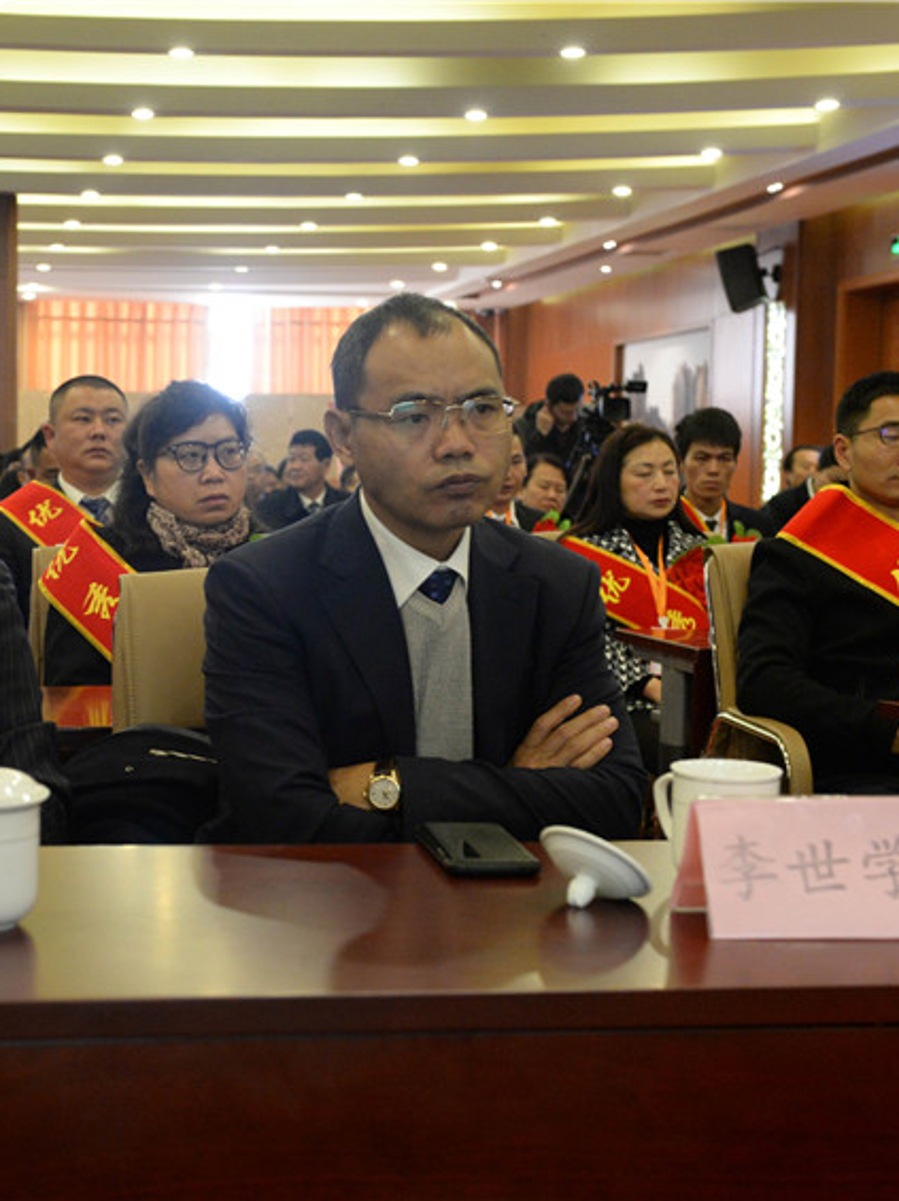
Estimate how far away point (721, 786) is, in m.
1.596
